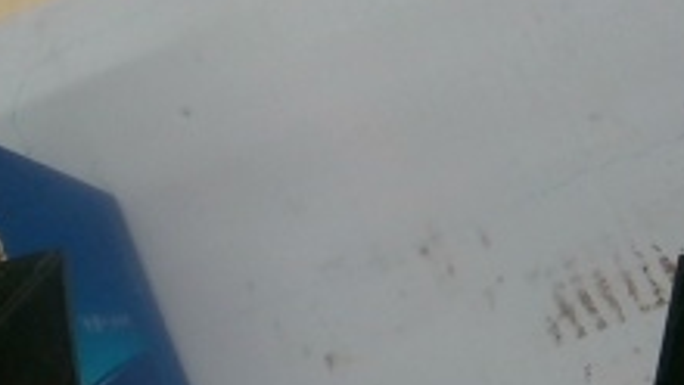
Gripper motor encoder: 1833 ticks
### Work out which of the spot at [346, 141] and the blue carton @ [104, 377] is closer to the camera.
the blue carton @ [104, 377]

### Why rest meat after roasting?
Resting lets the juices settle so the meat stays moist when cut.

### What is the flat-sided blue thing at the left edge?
It looks like a blue box or packet with a lighter teal patch.

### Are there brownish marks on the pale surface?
Yes, there are several.

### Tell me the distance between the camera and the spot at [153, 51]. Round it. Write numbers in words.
thirty-seven centimetres

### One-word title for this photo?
Tabletop

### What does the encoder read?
1833 ticks

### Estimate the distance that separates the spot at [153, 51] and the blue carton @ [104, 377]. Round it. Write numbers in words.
twenty centimetres

